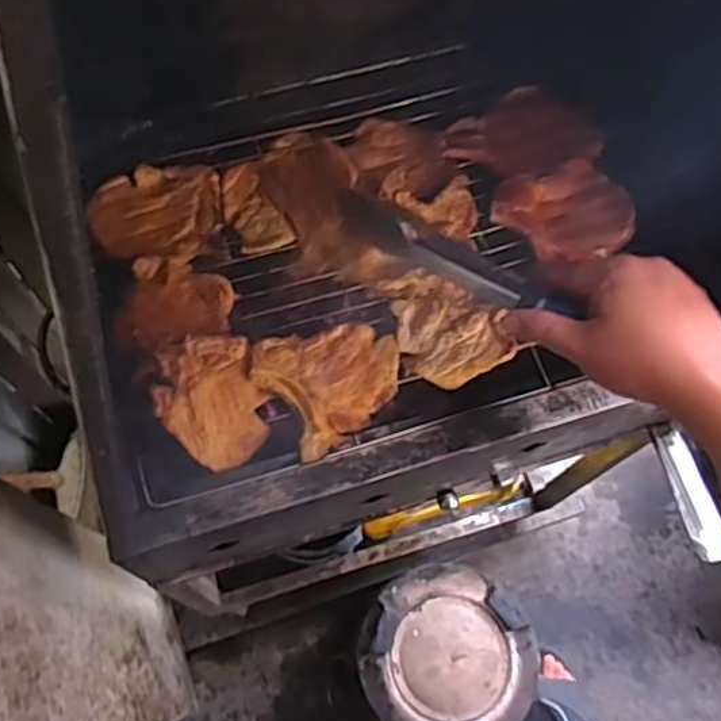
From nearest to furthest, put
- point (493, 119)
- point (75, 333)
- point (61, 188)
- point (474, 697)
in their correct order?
1. point (61, 188)
2. point (75, 333)
3. point (493, 119)
4. point (474, 697)

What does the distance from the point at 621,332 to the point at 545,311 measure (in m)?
0.058

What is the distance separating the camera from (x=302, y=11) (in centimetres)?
66.1

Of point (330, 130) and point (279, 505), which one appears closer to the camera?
point (279, 505)

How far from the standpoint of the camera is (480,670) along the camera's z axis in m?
1.141

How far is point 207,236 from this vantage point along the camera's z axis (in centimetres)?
70.6

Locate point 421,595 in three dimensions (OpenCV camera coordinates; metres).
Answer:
(0.094, 0.367, 1.180)

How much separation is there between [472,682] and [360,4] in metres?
0.931

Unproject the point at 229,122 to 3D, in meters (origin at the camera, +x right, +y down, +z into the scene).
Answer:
(-0.130, -0.233, 0.753)

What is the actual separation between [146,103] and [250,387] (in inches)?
11.70

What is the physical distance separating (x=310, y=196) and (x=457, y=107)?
30.8 cm

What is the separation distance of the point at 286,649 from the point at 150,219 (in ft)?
3.168

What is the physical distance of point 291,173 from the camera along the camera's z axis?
606 mm

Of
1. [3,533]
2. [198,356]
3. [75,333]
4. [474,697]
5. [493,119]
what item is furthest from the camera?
[474,697]

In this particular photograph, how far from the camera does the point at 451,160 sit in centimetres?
76.0

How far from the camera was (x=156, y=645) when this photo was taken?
1.045 meters

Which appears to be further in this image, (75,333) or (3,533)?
(3,533)

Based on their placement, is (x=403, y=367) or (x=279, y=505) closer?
(x=279, y=505)

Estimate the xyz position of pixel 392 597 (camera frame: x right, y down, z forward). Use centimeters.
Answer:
(4.9, 36.8, 117.4)

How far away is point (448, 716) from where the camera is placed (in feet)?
3.676

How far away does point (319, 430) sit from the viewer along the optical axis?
2.118 ft

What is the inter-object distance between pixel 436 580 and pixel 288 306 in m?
0.601

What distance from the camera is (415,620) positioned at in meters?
1.156
